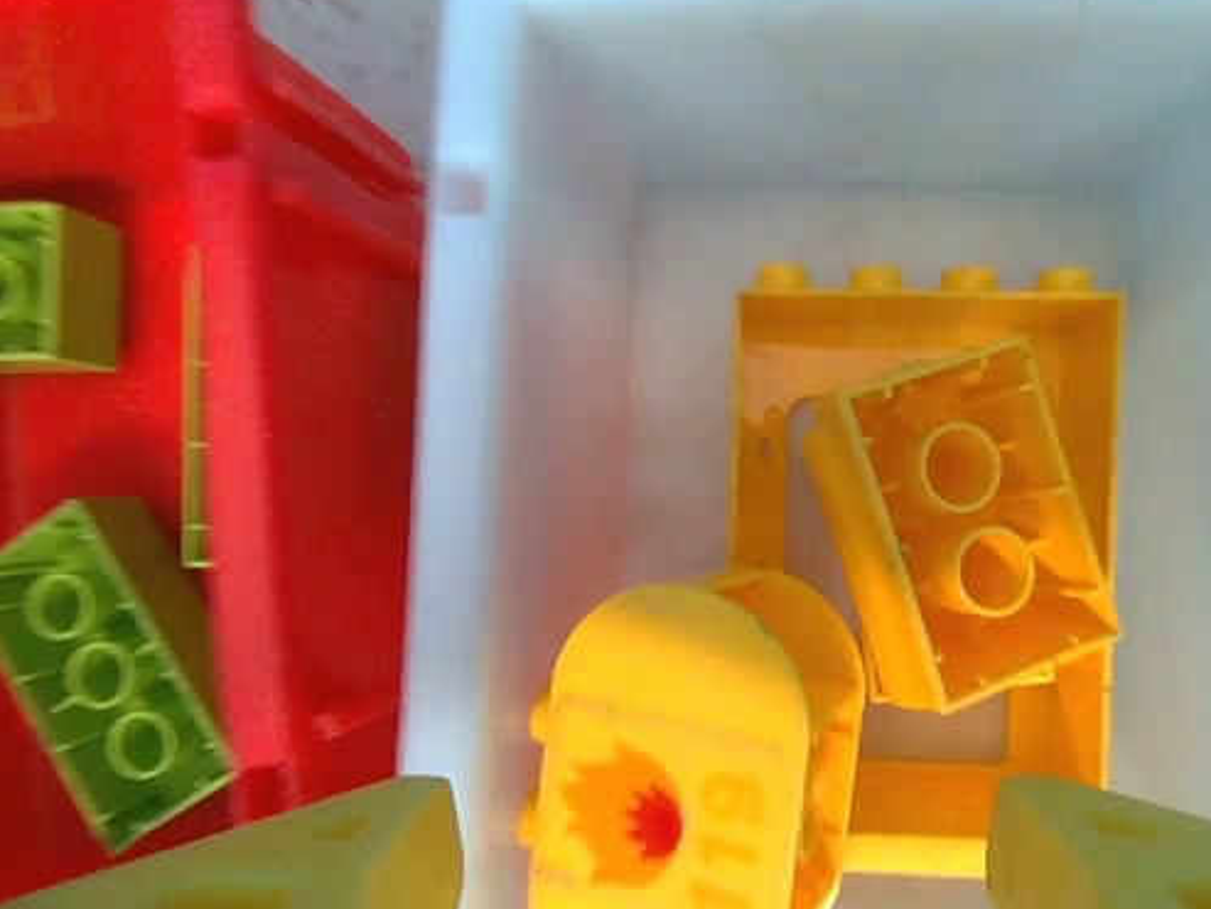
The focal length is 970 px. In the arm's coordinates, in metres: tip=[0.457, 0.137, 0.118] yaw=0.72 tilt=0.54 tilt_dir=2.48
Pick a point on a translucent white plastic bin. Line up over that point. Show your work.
Translucent white plastic bin: pixel (1177, 106)
Going straight down, the gripper lands at: (750, 750)
Error right in the image: about 0.064 m
Error up in the image: about 0.089 m
Image right, in the arm's axes = (cos(yaw), sin(yaw)) = (cos(0.72), sin(0.72)) = (0.752, 0.659)
Image up, in the arm's axes = (-sin(yaw), cos(yaw)) = (-0.659, 0.752)
Move = error right * image right + error up * image up = 0.064 * (0.752, 0.659) + 0.089 * (-0.659, 0.752) = (-0.011, 0.109) m
New position = tip + move = (0.457, 0.137) + (-0.011, 0.109) = (0.446, 0.246) m
Length of the move = sqrt((-0.011)^2 + 0.109^2) = 0.110 m
Lined up to begin with (within 0.02 m)? 0.110 >= 0.02, so no
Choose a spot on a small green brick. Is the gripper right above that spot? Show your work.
Small green brick: pixel (84, 610)
Going straight down, the gripper lands at: (750, 750)
Error right in the image: about -0.136 m
Error up in the image: about 0.014 m
Image right, in the arm's axes = (cos(yaw), sin(yaw)) = (cos(0.72), sin(0.72)) = (0.752, 0.659)
Image up, in the arm's axes = (-sin(yaw), cos(yaw)) = (-0.659, 0.752)
Move = error right * image right + error up * image up = -0.136 * (0.752, 0.659) + 0.014 * (-0.659, 0.752) = (-0.111, -0.079) m
New position = tip + move = (0.457, 0.137) + (-0.111, -0.079) = (0.346, 0.058) m
Length of the move = sqrt((-0.111)^2 + (-0.079)^2) = 0.136 m
Lined up (within 0.02 m)? 0.136 >= 0.02, so no
